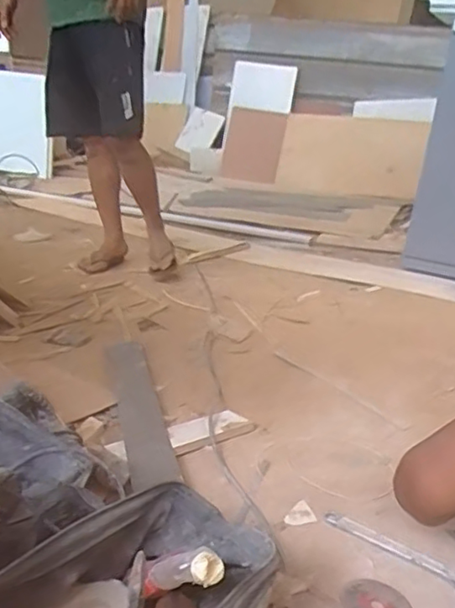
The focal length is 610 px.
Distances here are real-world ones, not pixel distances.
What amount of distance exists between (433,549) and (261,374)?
2.243 feet

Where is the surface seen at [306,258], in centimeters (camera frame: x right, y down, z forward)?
(34.7, -19.3, 272.6)

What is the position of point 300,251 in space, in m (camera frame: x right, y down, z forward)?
(0.329, -0.230, 2.827)

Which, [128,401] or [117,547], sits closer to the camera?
[117,547]

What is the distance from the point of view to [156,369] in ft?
4.925

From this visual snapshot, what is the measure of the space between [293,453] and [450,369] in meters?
0.638

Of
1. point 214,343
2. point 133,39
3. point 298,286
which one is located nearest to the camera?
point 214,343

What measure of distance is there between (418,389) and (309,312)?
0.610 metres

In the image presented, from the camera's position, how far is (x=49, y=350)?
1.593 m

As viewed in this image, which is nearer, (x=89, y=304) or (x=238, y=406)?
(x=238, y=406)

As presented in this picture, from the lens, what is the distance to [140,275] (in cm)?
227.1

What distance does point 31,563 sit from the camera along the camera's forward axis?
56.4 centimetres

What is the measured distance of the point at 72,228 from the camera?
2844mm

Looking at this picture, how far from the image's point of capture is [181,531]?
2.438 ft

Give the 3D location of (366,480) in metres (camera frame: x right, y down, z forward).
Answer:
(0.252, 0.321, 1.077)

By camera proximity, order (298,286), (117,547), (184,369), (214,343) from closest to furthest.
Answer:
1. (117,547)
2. (184,369)
3. (214,343)
4. (298,286)

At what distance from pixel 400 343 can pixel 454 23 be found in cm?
128.5

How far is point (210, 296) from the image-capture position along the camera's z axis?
2112 millimetres

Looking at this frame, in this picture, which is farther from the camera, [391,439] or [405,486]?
[391,439]

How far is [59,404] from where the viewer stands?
127.3 cm

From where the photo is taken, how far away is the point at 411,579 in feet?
2.755

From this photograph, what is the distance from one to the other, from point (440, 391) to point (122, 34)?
56.04 inches

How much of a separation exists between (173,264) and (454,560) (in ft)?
5.143
